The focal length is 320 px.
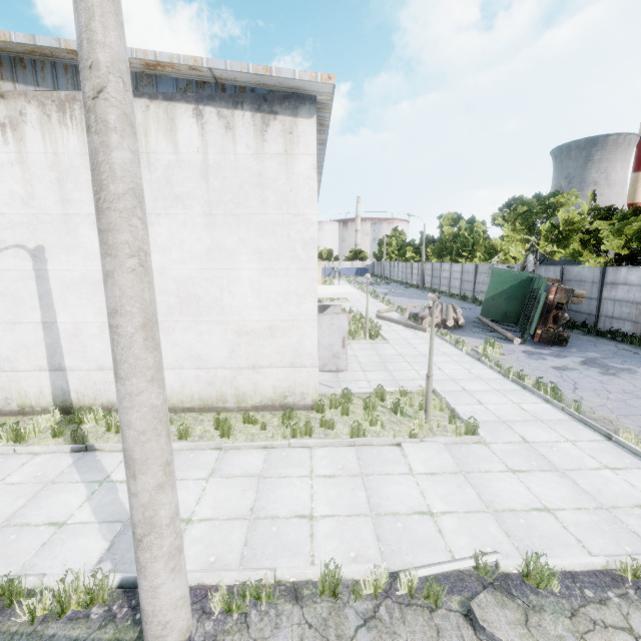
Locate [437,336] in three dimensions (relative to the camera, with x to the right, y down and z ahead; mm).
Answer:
(6451, 858, 17719)

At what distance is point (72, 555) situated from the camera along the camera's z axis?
457cm

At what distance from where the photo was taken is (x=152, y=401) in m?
3.01

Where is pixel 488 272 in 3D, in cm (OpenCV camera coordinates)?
(1600, -454, 3056)

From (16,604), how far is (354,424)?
19.1ft

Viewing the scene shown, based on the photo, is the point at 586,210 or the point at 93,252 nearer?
the point at 93,252

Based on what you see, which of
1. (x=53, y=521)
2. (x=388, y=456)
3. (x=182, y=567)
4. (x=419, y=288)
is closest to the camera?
(x=182, y=567)

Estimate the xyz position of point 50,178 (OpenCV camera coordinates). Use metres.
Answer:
(-6.49, -3.41, 7.70)

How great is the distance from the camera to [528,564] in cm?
417

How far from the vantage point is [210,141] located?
25.2 ft

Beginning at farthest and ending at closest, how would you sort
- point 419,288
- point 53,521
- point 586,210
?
point 419,288
point 586,210
point 53,521

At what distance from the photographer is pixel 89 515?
17.5 ft

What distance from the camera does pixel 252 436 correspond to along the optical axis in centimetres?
773

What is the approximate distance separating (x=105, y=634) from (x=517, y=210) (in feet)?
112

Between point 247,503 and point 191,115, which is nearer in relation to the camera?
point 247,503

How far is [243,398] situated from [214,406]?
843mm

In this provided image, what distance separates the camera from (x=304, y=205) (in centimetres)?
801

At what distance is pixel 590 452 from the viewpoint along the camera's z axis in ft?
23.1

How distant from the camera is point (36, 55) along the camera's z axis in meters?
7.09

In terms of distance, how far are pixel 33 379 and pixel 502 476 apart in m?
11.6

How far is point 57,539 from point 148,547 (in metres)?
3.04

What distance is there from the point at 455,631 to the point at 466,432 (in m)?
4.52
